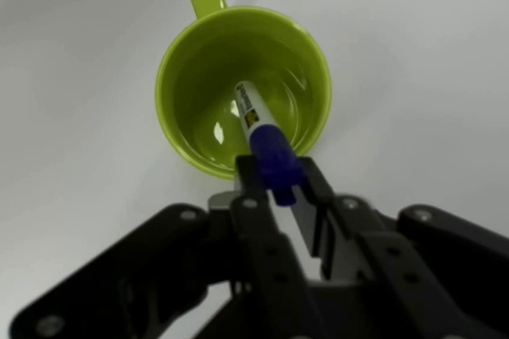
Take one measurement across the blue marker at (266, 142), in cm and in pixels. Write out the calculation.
Physical span ≈ 1.5 cm
Edges: (250, 150), (283, 135)
Span in pixels = √((283 − 250)² + (150 − 135)²) = 36 px
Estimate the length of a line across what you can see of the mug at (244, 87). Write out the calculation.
Physical span ≈ 8.4 cm
Edges: (162, 58), (327, 116)
Span in pixels = √((327 − 162)² + (116 − 58)²) = 175 px
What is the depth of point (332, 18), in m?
0.31
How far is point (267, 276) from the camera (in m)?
0.09
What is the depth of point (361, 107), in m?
0.30
